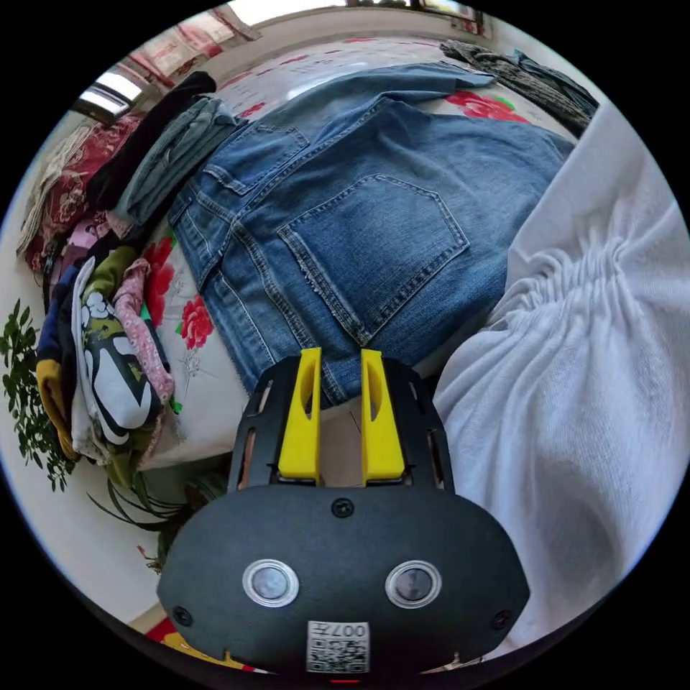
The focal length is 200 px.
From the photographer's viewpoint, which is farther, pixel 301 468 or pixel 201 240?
pixel 201 240

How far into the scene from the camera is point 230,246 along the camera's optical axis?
0.650ft

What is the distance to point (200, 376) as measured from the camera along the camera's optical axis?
220mm

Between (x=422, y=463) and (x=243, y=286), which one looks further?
(x=243, y=286)

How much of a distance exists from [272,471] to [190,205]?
0.389 metres

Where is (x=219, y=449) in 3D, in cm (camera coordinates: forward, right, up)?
(22.9, -17.7, -13.6)

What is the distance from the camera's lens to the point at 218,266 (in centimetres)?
20.6

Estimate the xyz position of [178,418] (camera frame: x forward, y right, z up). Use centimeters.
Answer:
(22.9, -25.1, -10.0)

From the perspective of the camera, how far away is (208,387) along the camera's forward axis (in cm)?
21.7

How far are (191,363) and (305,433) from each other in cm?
24.9

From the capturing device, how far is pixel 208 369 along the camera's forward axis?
0.218 metres

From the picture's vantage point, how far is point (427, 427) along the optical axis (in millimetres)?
76

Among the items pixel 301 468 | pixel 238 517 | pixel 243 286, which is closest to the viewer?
pixel 238 517

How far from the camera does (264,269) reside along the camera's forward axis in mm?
190

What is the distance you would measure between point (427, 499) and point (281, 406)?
0.215ft

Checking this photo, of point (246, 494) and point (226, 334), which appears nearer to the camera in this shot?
point (246, 494)

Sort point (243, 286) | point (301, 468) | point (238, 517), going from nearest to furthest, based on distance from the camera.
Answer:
point (238, 517)
point (301, 468)
point (243, 286)

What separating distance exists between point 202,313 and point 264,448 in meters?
0.247

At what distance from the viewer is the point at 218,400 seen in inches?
8.38

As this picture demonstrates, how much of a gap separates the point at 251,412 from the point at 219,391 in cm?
17.7

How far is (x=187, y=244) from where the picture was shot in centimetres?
22.3

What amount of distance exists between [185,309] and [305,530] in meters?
0.321

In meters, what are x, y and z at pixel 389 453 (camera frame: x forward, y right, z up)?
(0.067, 0.015, -0.037)
